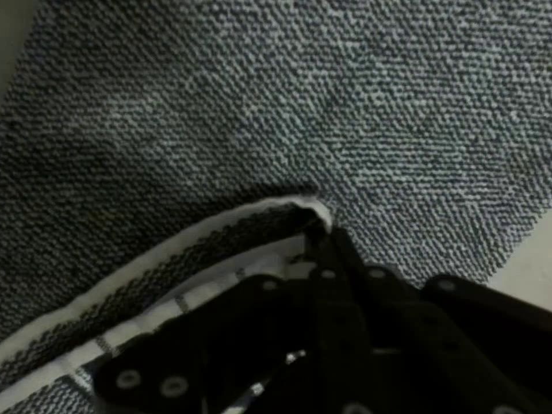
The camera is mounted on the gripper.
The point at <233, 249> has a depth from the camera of 0.182 m.
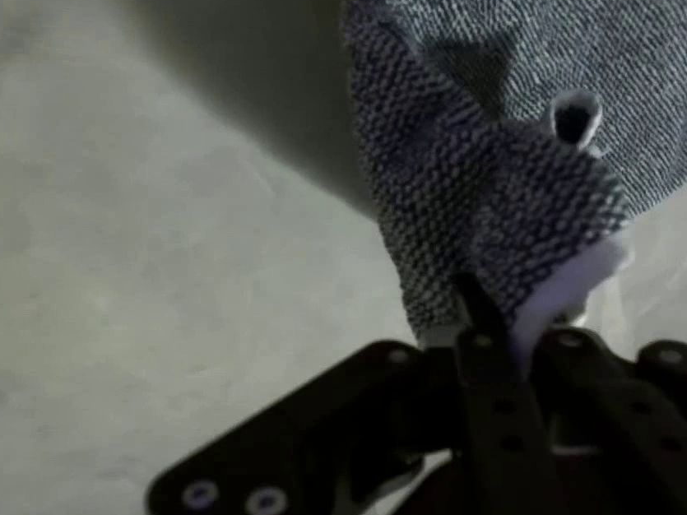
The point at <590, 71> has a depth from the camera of 0.240 m.
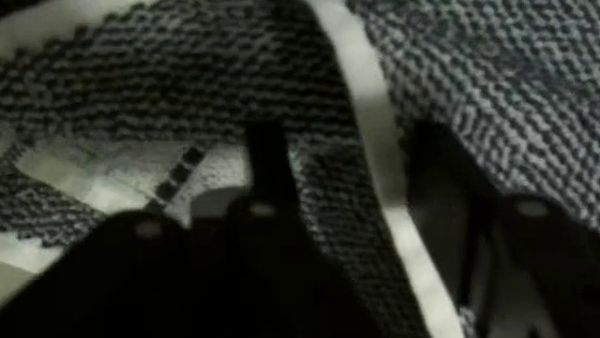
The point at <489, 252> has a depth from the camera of 0.136 m.
